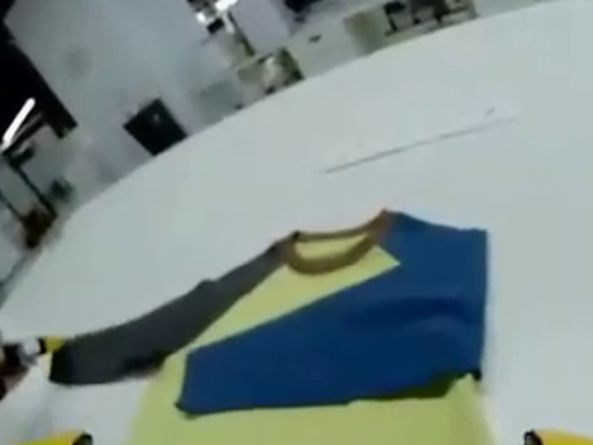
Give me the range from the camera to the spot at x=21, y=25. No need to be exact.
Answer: 2.53 m from the camera.
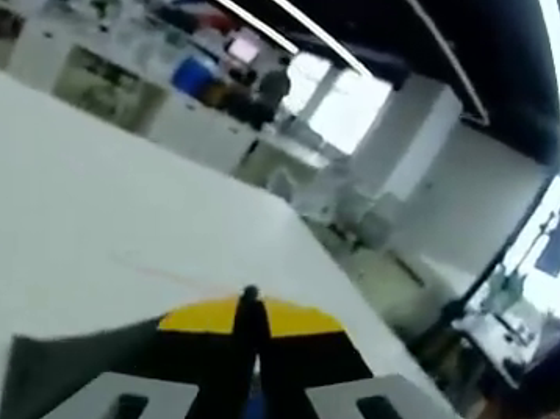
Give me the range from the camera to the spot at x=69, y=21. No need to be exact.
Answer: 1.98 m from the camera.
